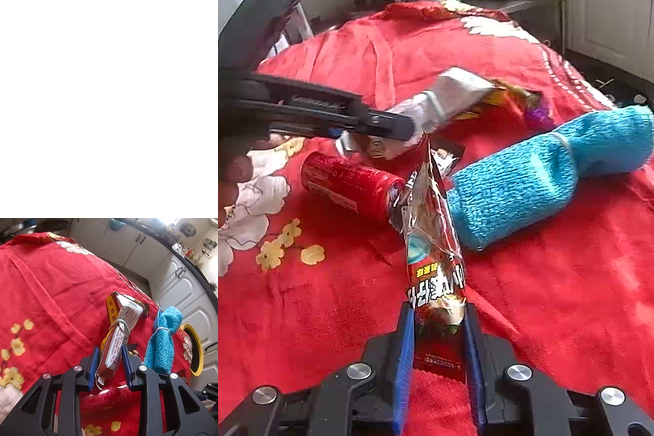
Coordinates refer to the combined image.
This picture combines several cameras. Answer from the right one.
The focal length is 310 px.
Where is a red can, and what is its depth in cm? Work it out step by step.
Location: (350, 180)
Opposite edges: (342, 206), (358, 162)
Size in pixels = sqrt((358 - 342)**2 + (206 - 162)**2) = 47 px
Physical size ~ 3.3 cm
Depth = focal length * physical size / size in pixels = 310 * 3.3 / 47 = 21.8 cm
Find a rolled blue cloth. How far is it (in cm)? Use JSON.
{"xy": [547, 173], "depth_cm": 17.7}
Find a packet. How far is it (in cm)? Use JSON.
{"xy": [441, 102], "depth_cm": 22.5}
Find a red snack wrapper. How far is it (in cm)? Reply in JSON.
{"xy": [434, 253], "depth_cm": 12.5}
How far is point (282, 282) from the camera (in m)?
0.196
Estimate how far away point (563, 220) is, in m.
0.183
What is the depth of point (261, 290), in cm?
19.6
